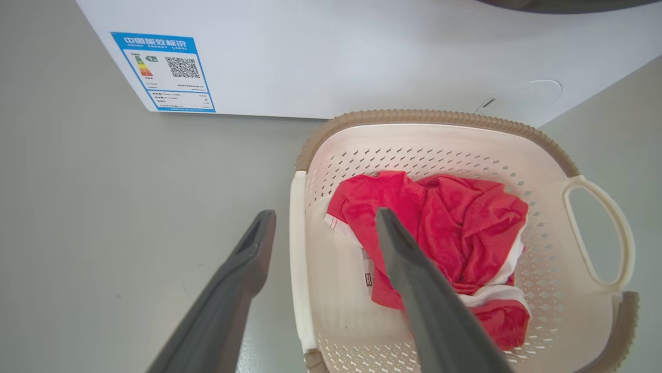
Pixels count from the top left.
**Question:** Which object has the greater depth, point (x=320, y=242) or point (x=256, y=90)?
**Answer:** Point (x=320, y=242)

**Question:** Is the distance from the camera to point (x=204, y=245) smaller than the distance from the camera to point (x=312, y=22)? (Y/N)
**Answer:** N

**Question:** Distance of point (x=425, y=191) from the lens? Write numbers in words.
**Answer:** Thirty-one centimetres

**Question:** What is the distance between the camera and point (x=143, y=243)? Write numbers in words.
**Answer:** Twenty-eight centimetres

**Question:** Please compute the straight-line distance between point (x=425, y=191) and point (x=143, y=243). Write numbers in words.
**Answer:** Thirty-four centimetres

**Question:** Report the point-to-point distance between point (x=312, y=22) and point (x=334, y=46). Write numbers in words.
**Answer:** Three centimetres

